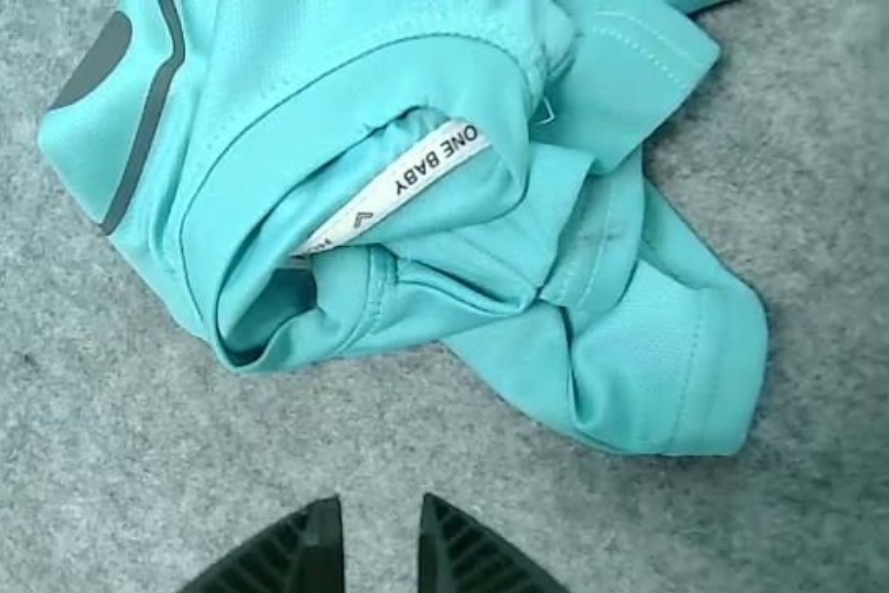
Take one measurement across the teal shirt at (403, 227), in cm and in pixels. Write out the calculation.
Physical size: about 16.4 cm
Opposite edges: (102, 227), (686, 227)
Size in the image = 686 - 102 = 584 px
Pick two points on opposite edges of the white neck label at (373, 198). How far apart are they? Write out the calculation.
Physical size: about 5.3 cm
Opposite edges: (291, 255), (476, 128)
Size in the image = sqrt((476 - 291)^2 + (255 - 128)^2) = 224 px
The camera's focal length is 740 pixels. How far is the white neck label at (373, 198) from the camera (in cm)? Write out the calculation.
Depth = focal length * physical size / size in the image = 740 * 5.3 / 224 = 17.5 cm
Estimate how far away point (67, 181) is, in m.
0.202
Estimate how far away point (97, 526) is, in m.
0.248
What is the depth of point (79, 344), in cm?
24.9
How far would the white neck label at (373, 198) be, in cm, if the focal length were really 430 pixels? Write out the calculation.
Depth = focal length * physical size / size in the image = 430 * 5.3 / 224 = 10.2 cm
